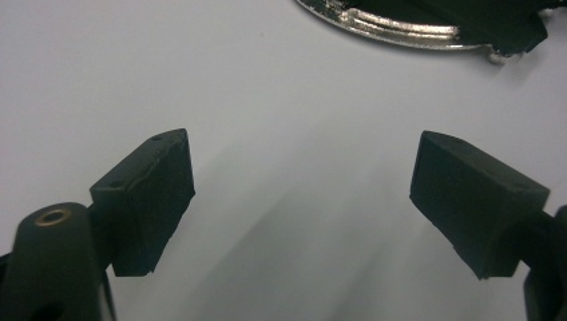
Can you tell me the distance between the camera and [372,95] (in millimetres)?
161

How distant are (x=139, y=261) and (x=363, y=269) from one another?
0.080 meters

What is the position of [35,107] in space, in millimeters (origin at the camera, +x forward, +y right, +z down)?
(178, -154, -33)

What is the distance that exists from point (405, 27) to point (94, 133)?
19.4cm

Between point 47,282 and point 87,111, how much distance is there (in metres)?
0.153

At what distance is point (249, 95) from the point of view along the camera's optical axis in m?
0.168

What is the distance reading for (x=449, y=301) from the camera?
0.340ft

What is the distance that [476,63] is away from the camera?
168mm

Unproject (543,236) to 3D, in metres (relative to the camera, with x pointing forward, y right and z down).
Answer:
(0.062, 0.056, 0.016)

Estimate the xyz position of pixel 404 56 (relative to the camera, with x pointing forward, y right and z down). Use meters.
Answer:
(0.176, 0.074, -0.063)

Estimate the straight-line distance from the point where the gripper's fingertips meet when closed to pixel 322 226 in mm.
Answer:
38

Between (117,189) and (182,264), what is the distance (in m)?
0.064

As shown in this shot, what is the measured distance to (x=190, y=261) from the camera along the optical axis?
12.0 centimetres

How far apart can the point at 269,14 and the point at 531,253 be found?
0.676 ft

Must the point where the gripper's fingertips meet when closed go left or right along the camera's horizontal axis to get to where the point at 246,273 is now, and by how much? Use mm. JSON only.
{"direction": "left", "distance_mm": 19}

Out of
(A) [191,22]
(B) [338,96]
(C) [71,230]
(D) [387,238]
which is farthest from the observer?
(A) [191,22]

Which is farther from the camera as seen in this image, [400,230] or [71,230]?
[400,230]

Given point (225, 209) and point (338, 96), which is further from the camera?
point (338, 96)

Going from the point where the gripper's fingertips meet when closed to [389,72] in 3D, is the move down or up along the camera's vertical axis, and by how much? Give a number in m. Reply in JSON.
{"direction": "up", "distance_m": 0.047}

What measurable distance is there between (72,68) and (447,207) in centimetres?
23.5

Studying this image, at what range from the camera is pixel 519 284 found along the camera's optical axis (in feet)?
0.345

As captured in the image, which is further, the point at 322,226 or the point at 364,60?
the point at 364,60

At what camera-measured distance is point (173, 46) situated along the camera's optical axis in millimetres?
200

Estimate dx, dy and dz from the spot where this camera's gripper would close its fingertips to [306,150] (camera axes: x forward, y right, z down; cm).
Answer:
(3.7, 0.7, 0.0)

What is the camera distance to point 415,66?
0.171 meters

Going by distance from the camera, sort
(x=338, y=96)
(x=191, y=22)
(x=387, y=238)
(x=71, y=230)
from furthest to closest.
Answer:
(x=191, y=22)
(x=338, y=96)
(x=387, y=238)
(x=71, y=230)

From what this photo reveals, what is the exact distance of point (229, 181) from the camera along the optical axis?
5.47 inches
